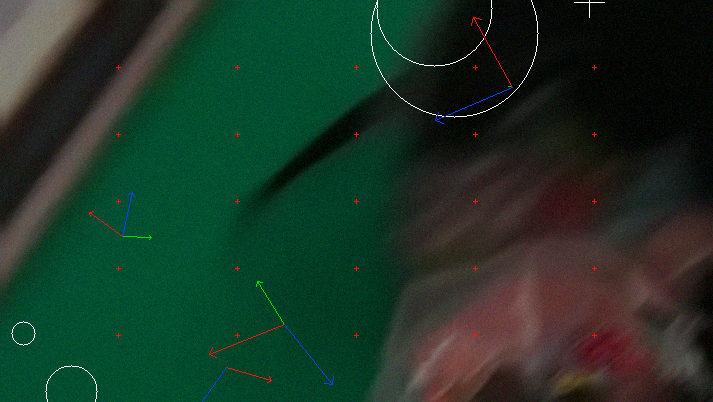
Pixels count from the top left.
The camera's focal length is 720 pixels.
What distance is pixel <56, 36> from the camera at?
0.320 meters
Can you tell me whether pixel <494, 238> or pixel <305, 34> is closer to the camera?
pixel <494, 238>
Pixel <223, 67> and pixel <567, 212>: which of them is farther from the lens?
pixel <223, 67>
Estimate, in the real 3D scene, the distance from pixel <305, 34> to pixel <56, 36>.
0.100 meters
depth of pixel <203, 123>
0.330 meters
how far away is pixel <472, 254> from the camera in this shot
0.283 meters
